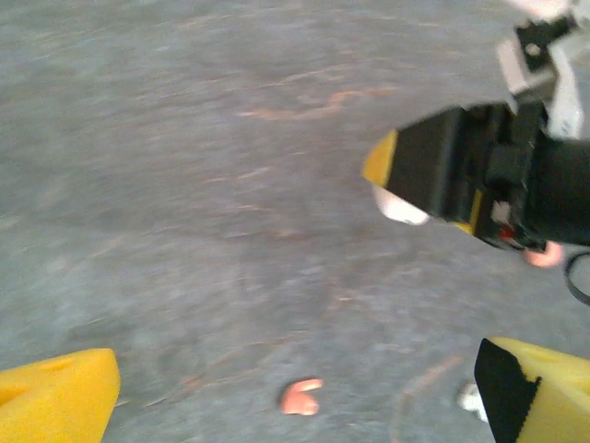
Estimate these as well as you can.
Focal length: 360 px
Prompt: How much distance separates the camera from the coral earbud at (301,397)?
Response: Roughly 9.9 inches from the viewpoint.

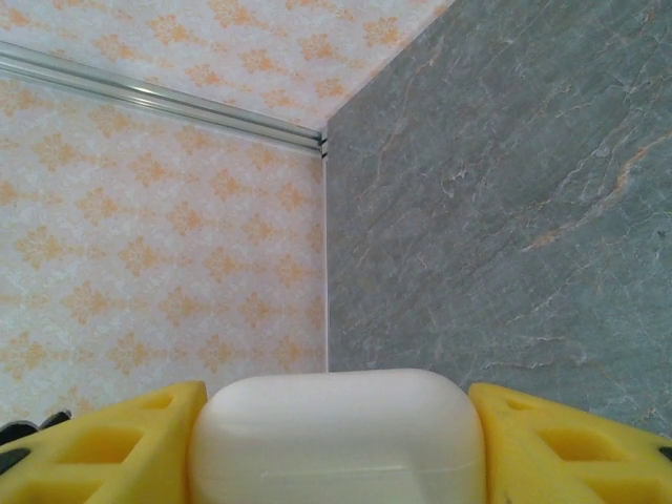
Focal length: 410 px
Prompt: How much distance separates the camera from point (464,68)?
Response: Roughly 18.1 inches from the viewpoint.

